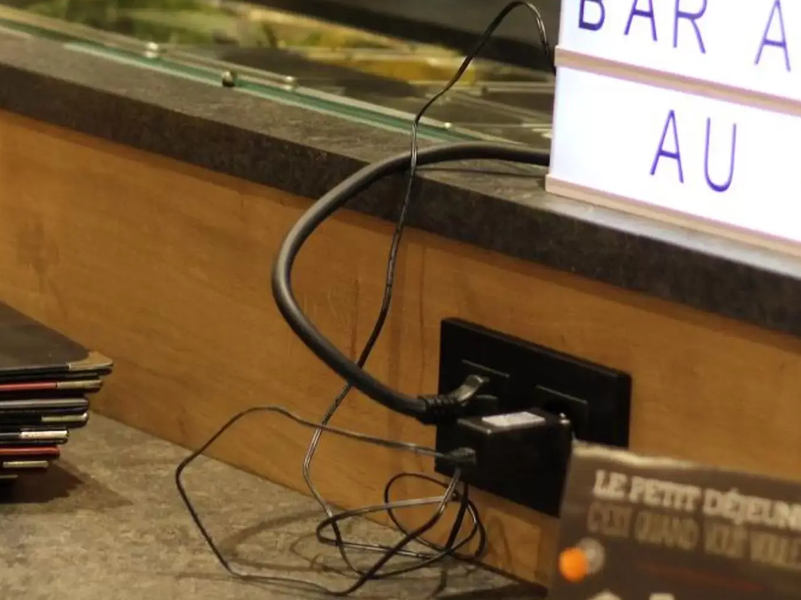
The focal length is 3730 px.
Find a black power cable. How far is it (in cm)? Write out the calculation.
Pixel: (378, 390)
Edge pixels: (335, 596), (514, 0)
Size in pixels = sqrt((514 - 335)^2 + (596 - 0)^2) = 622 px
Real size ≈ 33.2 cm
Depth = focal length * real size / size in pixels = 3730 * 33.2 / 622 = 199.1 cm
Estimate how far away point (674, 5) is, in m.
1.88
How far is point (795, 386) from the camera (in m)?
1.84
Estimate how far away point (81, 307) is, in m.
2.25
